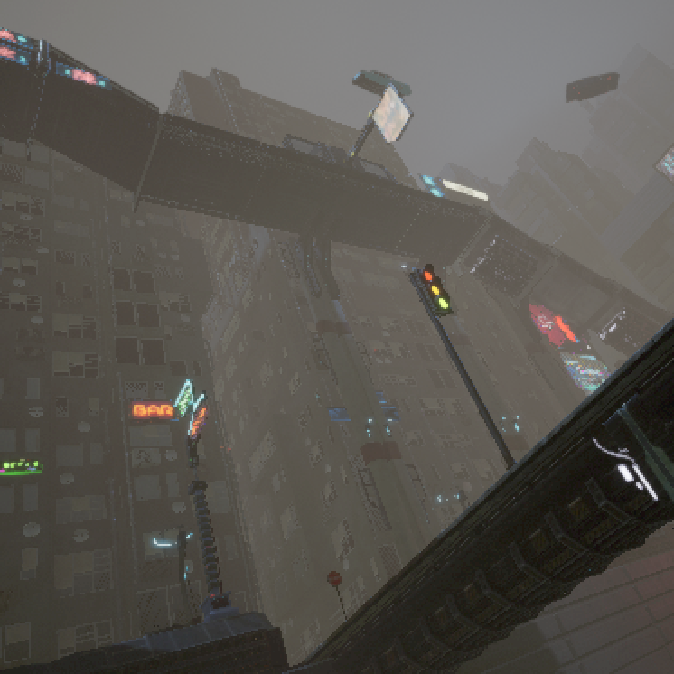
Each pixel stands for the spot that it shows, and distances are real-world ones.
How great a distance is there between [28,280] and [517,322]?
35266 mm

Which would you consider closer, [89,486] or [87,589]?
[87,589]

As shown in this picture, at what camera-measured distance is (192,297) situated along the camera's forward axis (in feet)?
143

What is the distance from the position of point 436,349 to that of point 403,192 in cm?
1722

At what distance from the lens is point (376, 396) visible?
34.3 meters

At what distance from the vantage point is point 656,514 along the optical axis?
11150 mm

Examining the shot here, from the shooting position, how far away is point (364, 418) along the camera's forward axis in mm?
32603

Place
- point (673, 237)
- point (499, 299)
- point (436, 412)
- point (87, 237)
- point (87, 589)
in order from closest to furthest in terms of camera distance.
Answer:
1. point (87, 589)
2. point (87, 237)
3. point (436, 412)
4. point (499, 299)
5. point (673, 237)

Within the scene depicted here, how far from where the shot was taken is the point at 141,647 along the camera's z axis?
17754 mm

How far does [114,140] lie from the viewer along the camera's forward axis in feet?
109

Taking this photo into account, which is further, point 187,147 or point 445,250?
point 445,250

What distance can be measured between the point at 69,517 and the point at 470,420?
29220 mm

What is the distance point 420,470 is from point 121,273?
79.2 feet

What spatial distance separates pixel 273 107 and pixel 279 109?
0.80 meters

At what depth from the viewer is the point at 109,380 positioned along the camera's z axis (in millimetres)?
35751

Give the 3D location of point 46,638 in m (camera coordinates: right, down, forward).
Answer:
(-10.90, 11.56, 25.30)

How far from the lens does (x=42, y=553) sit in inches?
1074

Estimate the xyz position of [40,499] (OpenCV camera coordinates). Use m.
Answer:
(-12.77, 7.09, 28.73)

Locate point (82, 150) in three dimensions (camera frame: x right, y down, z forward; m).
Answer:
(-13.65, -10.39, 34.10)

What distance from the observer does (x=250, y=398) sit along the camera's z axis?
5155cm

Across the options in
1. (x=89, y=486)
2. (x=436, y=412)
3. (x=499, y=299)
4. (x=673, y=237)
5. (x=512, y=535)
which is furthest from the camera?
(x=673, y=237)

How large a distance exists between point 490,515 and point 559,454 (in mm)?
2693

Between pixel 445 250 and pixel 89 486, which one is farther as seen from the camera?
pixel 445 250
